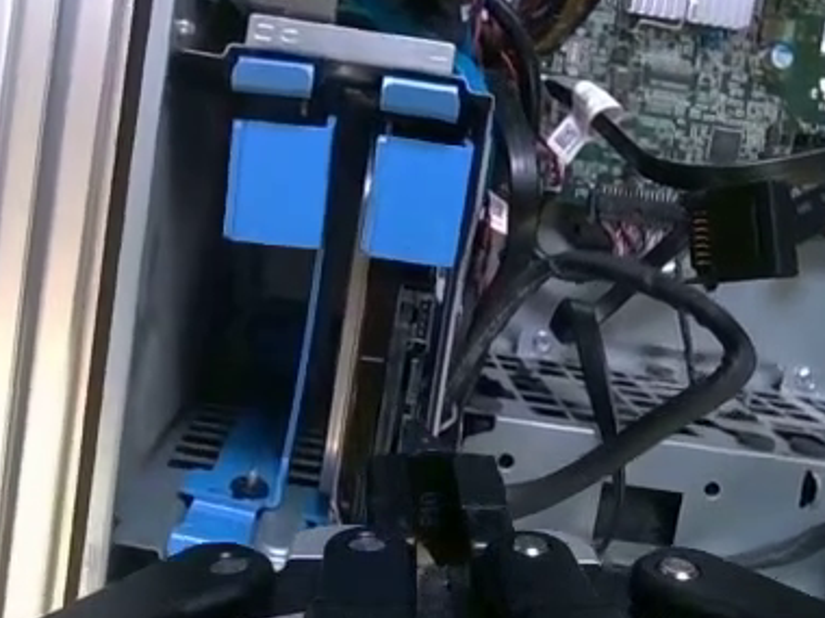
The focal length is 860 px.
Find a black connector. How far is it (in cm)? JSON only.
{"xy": [741, 224], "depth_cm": 12.2}
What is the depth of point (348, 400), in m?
0.19
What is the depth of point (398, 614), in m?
0.10
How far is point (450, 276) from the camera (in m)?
0.19
